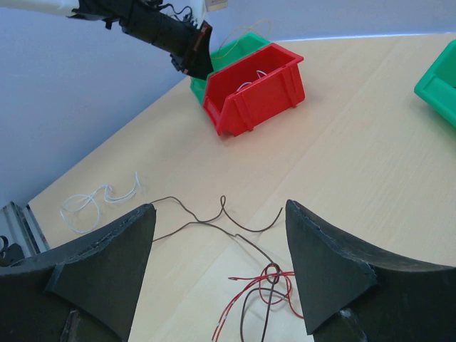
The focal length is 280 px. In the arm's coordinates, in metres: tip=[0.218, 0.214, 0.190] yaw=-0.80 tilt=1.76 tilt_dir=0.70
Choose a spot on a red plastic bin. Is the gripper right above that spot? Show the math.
Red plastic bin: at (235, 110)
Where the gripper would land: (294, 333)
Error right in the picture ≈ -0.021 m
Error up in the picture ≈ 0.319 m
Picture right, in the arm's axes = (cos(yaw), sin(yaw)) = (cos(-0.80), sin(-0.80)) = (0.697, -0.717)
Picture up, in the arm's axes = (-sin(yaw), cos(yaw)) = (0.717, 0.697)
Move = error right * picture right + error up * picture up = -0.021 * (0.697, -0.717) + 0.319 * (0.717, 0.697) = (0.214, 0.237) m
Target = tip + move = (0.218, 0.214) + (0.214, 0.237) = (0.432, 0.451) m
Distance to move = sqrt(0.214^2 + 0.237^2) = 0.319 m
Lined up (within 0.02 m)? 0.319 >= 0.02, so no
